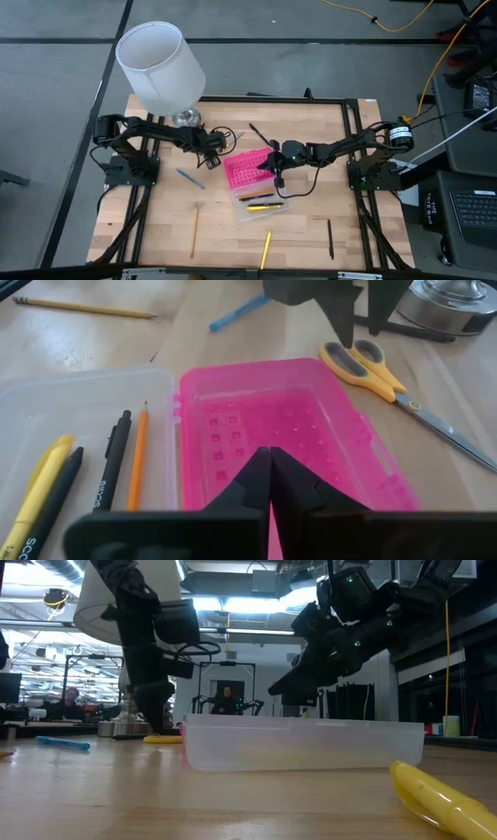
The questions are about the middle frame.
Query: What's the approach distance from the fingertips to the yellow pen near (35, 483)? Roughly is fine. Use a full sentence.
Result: In the pointing direction, the distance still to close between the jaws and the yellow pen near (35, 483) is 4 cm.
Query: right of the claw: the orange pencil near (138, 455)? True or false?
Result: False.
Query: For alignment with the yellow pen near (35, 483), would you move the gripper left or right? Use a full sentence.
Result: In this image, the yellow pen near (35, 483) sits on the gripper's left.
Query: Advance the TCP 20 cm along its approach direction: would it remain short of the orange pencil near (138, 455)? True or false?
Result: False.
